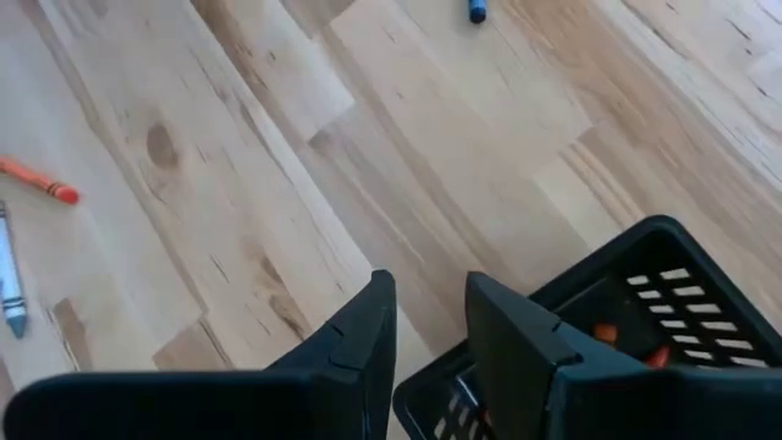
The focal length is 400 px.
the orange-red seen at 39,181 separation from fingertips ... 27.4 centimeters.
fingertip plane to the grey crayon seen at 10,281 ... 11.5 centimeters.
side shift to align with the grey crayon seen at 10,281 ... Left 24.8 centimeters.
